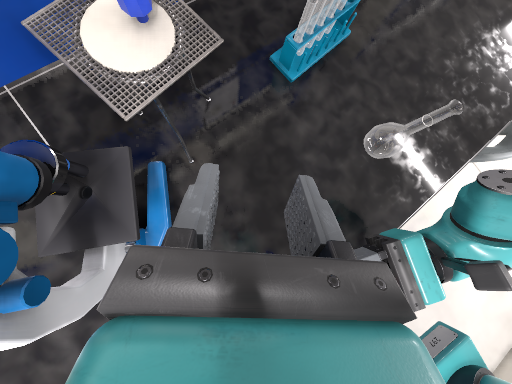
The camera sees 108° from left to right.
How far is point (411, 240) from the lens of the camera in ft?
0.828

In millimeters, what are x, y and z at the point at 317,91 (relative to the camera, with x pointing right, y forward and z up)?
(144, 438, 236)

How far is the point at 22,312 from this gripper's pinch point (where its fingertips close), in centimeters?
19.5

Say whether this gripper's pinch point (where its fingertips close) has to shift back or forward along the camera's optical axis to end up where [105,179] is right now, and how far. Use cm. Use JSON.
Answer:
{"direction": "forward", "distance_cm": 10.7}

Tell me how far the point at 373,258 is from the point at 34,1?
505mm

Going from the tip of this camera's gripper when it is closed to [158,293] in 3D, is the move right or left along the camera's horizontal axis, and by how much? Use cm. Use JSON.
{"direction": "left", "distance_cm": 2.7}

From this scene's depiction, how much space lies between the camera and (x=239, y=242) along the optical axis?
0.375 meters

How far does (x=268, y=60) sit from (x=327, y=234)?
471 mm

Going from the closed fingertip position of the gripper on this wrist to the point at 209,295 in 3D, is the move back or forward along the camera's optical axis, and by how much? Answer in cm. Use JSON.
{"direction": "back", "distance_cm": 7.7}

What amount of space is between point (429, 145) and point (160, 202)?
2.071 feet

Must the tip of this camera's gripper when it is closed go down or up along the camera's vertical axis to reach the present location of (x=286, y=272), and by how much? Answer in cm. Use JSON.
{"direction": "down", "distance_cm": 2.8}

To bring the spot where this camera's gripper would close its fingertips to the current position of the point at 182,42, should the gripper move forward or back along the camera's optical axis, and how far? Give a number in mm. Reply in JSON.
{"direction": "forward", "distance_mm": 66}

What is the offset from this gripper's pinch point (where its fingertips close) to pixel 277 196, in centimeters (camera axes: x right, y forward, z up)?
(4.6, 26.5, -1.0)

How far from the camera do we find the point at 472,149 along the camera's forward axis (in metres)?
0.479

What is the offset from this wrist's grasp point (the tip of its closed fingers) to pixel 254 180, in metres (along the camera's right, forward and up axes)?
(-0.003, 0.262, 0.023)

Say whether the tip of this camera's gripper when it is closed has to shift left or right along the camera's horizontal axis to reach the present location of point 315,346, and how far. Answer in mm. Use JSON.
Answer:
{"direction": "right", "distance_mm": 16}

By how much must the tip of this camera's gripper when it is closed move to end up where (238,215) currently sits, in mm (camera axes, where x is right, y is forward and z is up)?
(-35, 249, -49)

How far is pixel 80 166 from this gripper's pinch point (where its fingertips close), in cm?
21.1

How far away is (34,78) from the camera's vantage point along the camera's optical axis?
0.358 meters

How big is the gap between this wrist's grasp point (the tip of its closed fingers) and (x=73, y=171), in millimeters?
207
